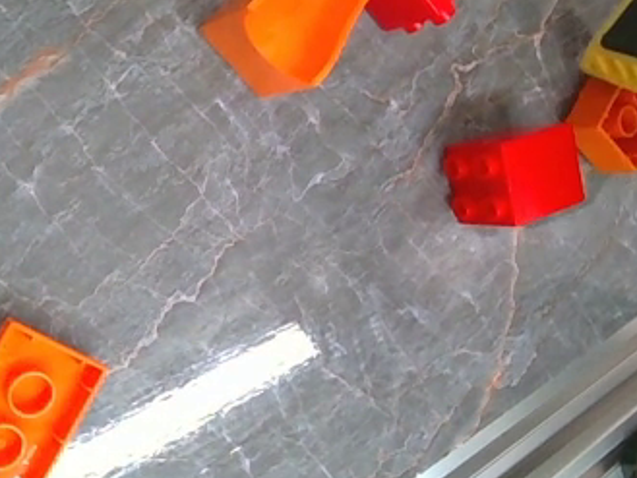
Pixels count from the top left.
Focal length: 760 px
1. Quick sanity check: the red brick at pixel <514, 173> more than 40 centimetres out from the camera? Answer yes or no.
no
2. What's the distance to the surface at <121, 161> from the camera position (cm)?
Its depth is about 23.4 centimetres.
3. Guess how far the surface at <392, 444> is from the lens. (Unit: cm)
Close to 29.5 centimetres.
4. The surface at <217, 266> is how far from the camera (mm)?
Roughly 253 millimetres.
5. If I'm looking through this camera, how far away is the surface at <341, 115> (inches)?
Roughly 10.8 inches.
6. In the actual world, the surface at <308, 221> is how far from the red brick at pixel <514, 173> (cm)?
7.6 centimetres or so.
